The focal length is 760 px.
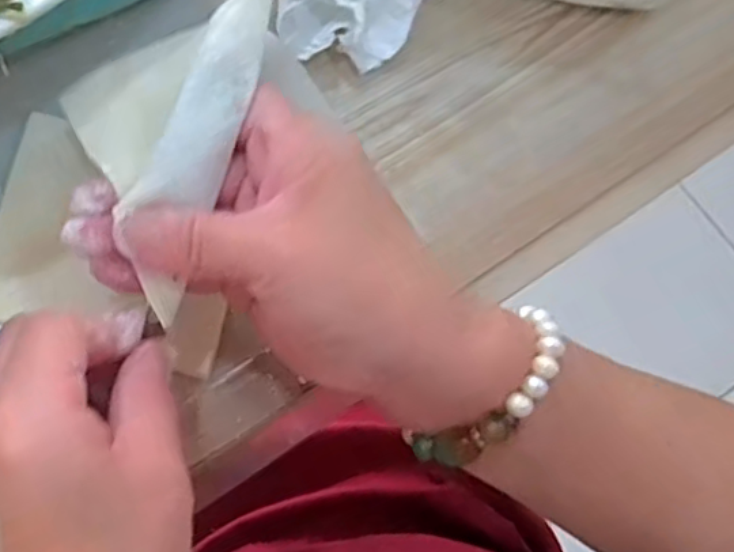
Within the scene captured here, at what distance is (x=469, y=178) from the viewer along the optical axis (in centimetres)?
35.6

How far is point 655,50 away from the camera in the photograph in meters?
0.401

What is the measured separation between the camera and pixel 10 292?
0.282 m

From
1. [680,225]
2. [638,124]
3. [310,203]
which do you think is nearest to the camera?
[310,203]

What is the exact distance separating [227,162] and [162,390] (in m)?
0.083

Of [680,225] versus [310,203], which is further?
[680,225]

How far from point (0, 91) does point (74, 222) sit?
0.113 metres

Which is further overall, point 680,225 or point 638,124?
point 680,225

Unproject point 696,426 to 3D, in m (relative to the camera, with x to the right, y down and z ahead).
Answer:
(0.114, 0.057, 0.306)

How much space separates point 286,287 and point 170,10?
6.99 inches

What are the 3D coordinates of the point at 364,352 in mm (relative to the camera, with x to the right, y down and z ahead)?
(-3, 25, 248)

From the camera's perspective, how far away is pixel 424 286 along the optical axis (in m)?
0.248

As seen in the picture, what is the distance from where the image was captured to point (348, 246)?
0.240m

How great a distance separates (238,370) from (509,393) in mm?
104

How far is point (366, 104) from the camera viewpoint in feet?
1.182

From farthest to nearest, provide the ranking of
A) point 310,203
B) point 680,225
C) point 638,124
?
point 680,225
point 638,124
point 310,203

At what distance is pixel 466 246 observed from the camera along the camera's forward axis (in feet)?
1.124

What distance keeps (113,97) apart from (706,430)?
24.6 centimetres

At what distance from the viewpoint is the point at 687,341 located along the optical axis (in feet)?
4.465

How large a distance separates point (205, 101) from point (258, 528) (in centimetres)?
32.6

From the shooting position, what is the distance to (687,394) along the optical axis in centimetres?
31.0

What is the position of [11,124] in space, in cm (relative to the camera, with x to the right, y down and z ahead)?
(-15.3, -6.6, 31.0)
